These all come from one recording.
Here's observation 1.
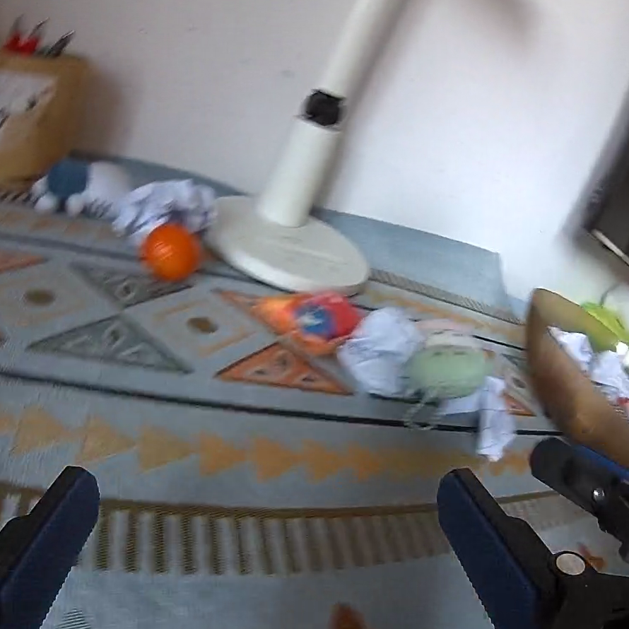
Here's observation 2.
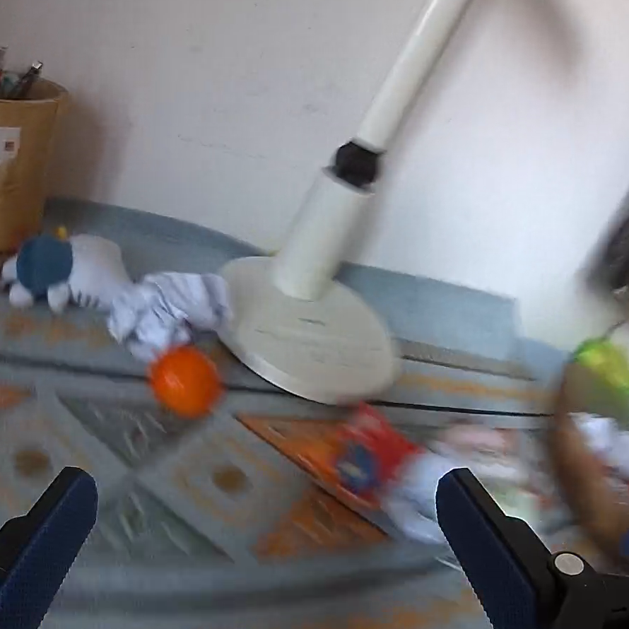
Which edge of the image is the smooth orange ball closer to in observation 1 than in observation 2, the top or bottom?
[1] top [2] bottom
[1]

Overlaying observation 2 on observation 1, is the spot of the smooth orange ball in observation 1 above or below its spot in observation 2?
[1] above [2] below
[1]

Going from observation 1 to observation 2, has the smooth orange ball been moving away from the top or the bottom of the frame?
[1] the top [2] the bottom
[1]

